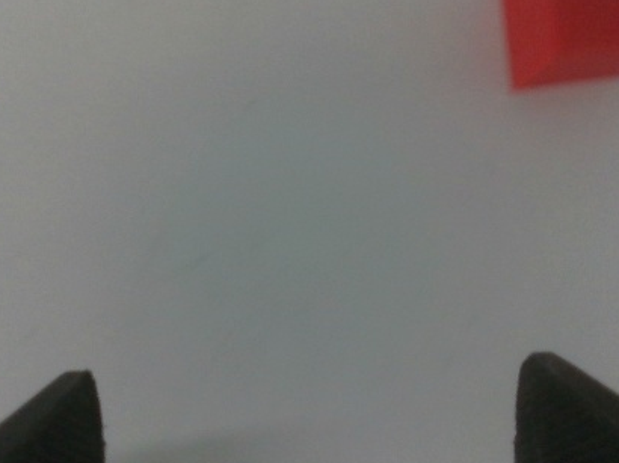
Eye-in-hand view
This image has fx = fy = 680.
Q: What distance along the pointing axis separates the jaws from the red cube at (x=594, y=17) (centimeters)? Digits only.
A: 15.4
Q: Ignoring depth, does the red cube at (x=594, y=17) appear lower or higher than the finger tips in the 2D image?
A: higher
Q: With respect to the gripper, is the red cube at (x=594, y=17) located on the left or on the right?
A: right
